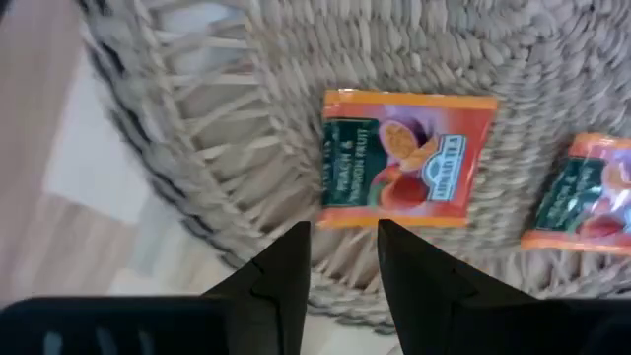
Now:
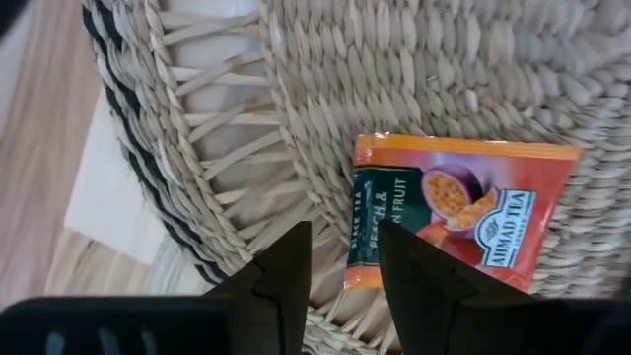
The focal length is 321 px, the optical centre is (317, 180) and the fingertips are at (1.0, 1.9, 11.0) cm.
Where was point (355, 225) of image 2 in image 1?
[325, 170]
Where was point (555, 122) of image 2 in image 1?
[479, 80]
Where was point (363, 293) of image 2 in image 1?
[333, 233]
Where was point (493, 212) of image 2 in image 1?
[435, 154]
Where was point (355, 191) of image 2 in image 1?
[325, 141]
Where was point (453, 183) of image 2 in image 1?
[404, 131]
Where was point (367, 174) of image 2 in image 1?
[335, 125]
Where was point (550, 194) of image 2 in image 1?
[477, 138]
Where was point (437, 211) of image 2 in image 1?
[392, 155]
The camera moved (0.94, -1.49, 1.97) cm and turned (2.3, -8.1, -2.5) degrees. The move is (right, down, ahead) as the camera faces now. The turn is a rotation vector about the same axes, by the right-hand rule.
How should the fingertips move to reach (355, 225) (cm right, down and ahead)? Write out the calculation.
Same point in image 1: (325, 170)
Lens distortion: small
Corrected for the turn = (325, 170) rotated by (-2.3, 8.1, 2.5) degrees = (371, 184)
Parallax in y = 184 - 225 = -41 px
Pixels from centre = 184 - 180 = 4 px
Depth = (focal length · move down - pixels from centre · move ahead) / parallax = (321 · (-1.49) - 4 · 1.97) / (-41) = (-478.29 - 7.88) / (-41) = -486.17 / (-41) = 11.9 cm
Right of the camera = (x - centre x) · depth / focal length = (355 - 317) · 11.9 / 321 = 1.4 cm
Down from the camera = (y - centre y) · depth / focal length = (225 - 180) · 11.9 / 321 = 1.7 cm
Offset = (right, down, depth) - fingertips = (1.4, 1.7, 11.9) - (1.0, 1.9, 11.0) = (0.4, -0.2, 0.9) cm
Between the fingers? maybe
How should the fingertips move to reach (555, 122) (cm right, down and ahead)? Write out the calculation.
Same point in image 1: (479, 80)
Lens distortion: small
Corrected for the turn = (479, 80) rotated by (-2.3, 8.1, 2.5) degrees = (543, 95)
Parallax in y = 95 - 122 = -27 px
Pixels from centre = 95 - 180 = -85 px
Depth = (focal length · move down - pixels from centre · move ahead) / parallax = (321 · (-1.49) - (-85) · 1.97) / (-27) = (-478.29 - (-167.45)) / (-27) = -310.84 / (-27) = 11.5 cm
Right of the camera = (x - centre x) · depth / focal length = (555 - 317) · 11.5 / 321 = 8.5 cm
Down from the camera = (y - centre y) · depth / focal length = (122 - 180) · 11.5 / 321 = -2.1 cm
Offset = (right, down, depth) - fingertips = (8.5, -2.1, 11.5) - (1.0, 1.9, 11.0) = (7.5, -4.0, 0.5) cm
Between the fingers? no
